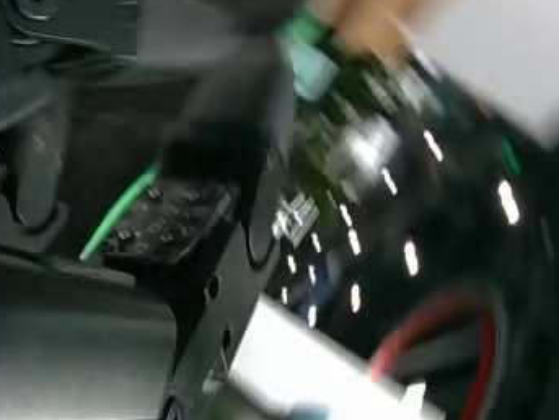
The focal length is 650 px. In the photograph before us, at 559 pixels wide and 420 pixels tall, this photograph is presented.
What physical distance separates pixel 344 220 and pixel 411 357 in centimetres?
99.0

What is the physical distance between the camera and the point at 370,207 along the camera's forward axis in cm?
416.4

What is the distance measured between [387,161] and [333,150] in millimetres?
344

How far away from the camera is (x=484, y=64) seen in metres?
2.377

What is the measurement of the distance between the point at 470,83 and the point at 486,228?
1.429m

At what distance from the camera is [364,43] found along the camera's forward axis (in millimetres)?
2060

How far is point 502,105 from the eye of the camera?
8.166 ft

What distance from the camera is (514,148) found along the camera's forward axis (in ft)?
12.104

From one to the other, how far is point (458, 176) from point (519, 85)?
1.585 m

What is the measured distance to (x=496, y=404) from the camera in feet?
9.492

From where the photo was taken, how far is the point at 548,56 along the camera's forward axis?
2.237 meters

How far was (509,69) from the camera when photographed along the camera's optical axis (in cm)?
234.9

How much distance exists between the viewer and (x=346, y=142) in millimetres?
3893

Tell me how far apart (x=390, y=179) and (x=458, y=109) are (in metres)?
0.659

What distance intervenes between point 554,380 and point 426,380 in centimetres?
68.5

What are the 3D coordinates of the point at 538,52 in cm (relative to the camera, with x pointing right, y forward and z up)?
(86.4, 224.1, 53.2)

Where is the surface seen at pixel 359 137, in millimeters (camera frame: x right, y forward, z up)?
(462, 3873, 433)

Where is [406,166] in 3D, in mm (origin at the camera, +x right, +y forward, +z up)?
(754, 4005, 267)
